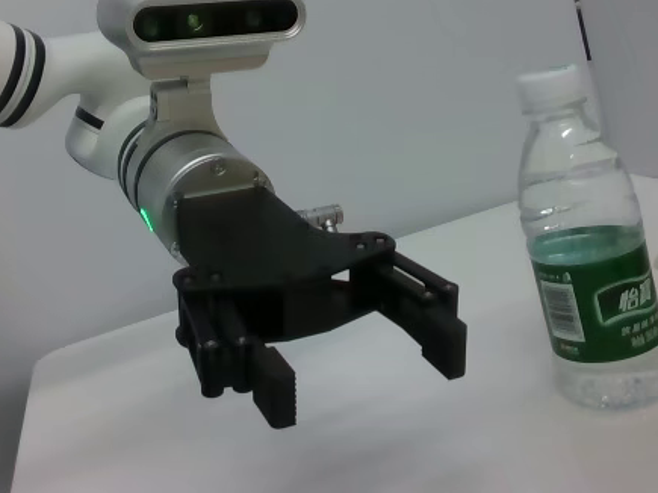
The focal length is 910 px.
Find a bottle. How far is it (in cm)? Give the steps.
Position in the image: (593, 251)
Edges: (548, 70), (622, 407)
Span in pixels = sqrt((622 - 548)^2 + (407 - 70)^2) = 345 px
Physical span: about 17.7 cm
Distance = focal length * physical span / span in pixels = 910 * 17.7 / 345 = 46.7 cm
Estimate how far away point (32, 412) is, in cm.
69.5
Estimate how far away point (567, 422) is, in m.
0.48
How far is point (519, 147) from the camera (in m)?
0.93
